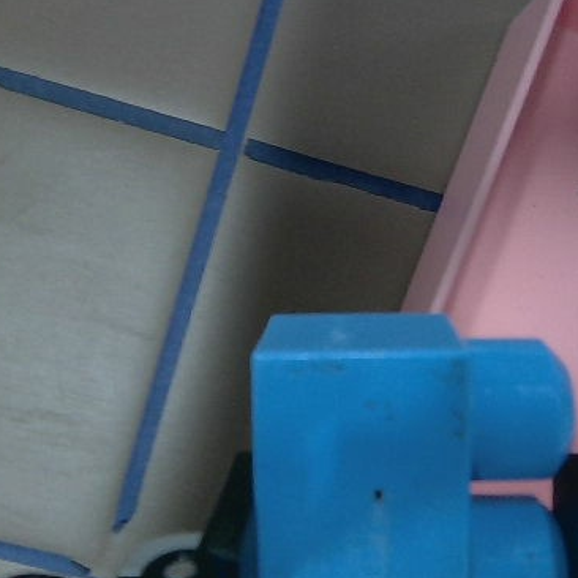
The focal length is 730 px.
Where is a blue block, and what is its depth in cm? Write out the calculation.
Location: (359, 457)
Edge pixels: (251, 454), (567, 454)
Apparent size = 567 - 251 = 316 px
Actual size ≈ 5.7 cm
Depth = focal length * actual size / apparent size = 730 * 5.7 / 316 = 13.2 cm
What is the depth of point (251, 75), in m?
0.368
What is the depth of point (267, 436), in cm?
12.3
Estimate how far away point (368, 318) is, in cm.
15.1
